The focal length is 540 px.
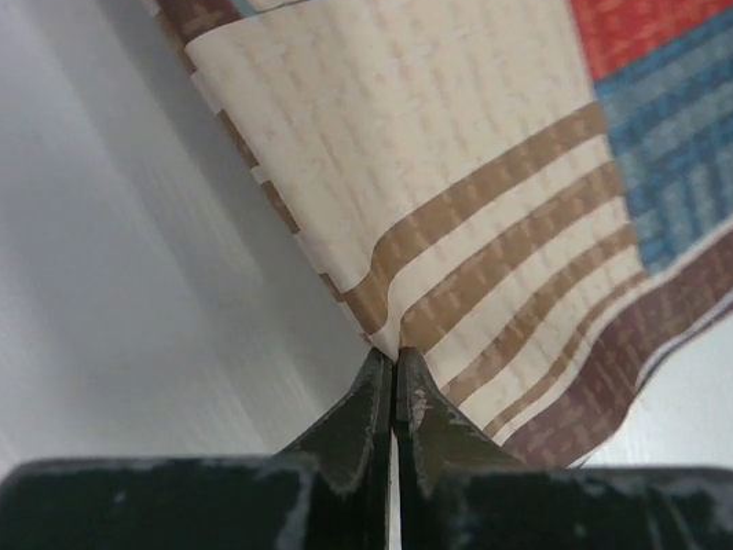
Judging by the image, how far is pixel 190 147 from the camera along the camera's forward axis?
0.145 metres

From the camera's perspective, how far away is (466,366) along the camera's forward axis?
0.179 meters

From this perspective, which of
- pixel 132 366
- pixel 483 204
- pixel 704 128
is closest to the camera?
pixel 132 366

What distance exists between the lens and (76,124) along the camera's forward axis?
135 mm

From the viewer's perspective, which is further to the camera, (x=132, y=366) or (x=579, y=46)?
(x=579, y=46)

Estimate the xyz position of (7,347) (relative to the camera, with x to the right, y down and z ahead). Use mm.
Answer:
(-91, 18, 141)

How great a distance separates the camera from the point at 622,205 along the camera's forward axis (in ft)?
0.643

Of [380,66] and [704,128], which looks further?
[704,128]

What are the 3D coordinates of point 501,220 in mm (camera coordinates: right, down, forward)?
(45, -18, 178)

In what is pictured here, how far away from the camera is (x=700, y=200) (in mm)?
208

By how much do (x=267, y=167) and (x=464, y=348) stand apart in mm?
86

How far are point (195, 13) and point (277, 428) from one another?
0.388ft

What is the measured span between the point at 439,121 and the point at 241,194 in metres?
0.063

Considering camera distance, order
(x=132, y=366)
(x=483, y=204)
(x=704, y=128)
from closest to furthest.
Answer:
1. (x=132, y=366)
2. (x=483, y=204)
3. (x=704, y=128)

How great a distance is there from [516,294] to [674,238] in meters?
0.079

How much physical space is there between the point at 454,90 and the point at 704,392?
7.40 inches

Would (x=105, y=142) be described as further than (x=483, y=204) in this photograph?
No

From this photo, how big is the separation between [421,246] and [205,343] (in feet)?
0.231

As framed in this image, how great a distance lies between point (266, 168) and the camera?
14.2cm

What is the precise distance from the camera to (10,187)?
0.134m

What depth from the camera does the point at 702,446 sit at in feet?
0.811

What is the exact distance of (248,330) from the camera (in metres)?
0.160

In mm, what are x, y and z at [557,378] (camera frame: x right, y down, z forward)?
(72, 39, 197)
